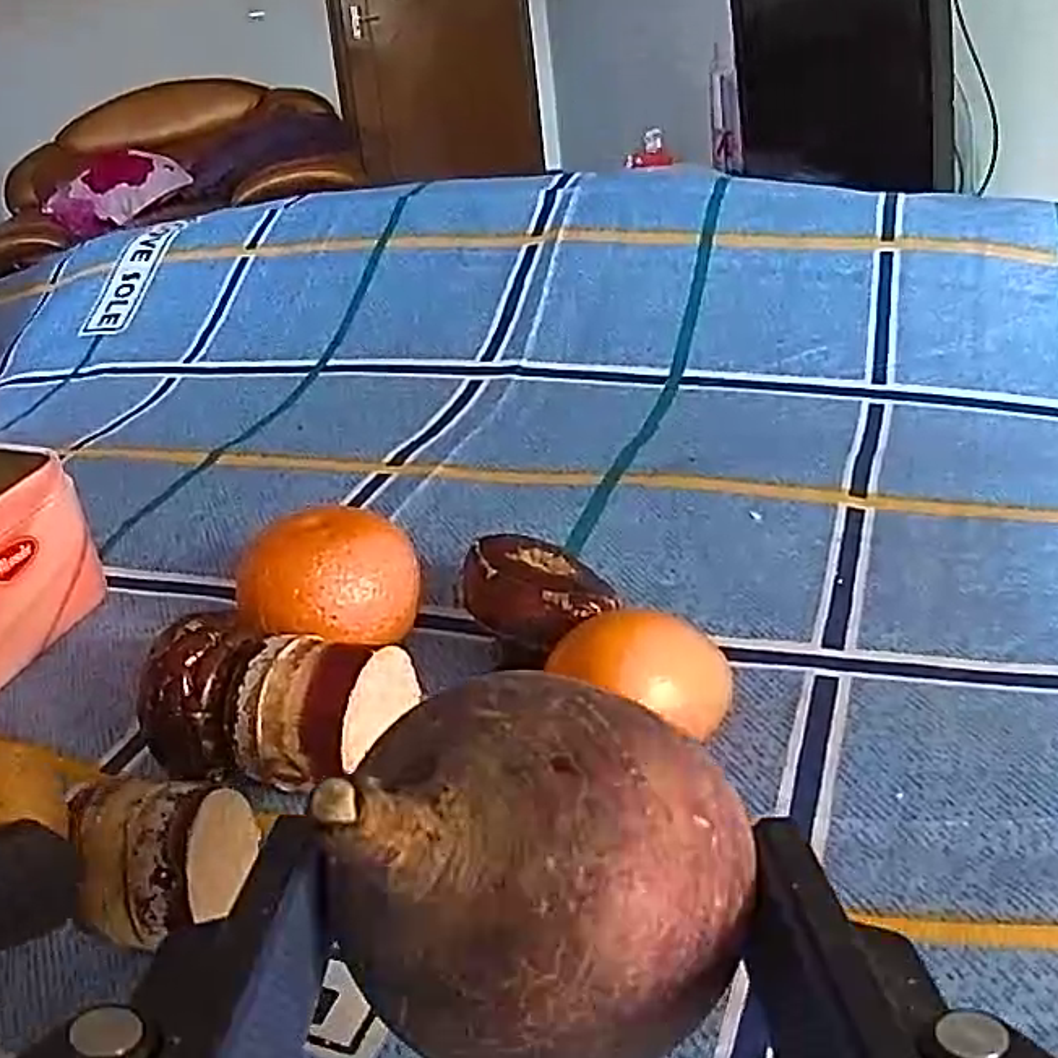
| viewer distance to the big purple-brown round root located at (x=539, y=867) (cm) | 9.1 |
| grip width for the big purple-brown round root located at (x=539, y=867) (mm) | 44 |
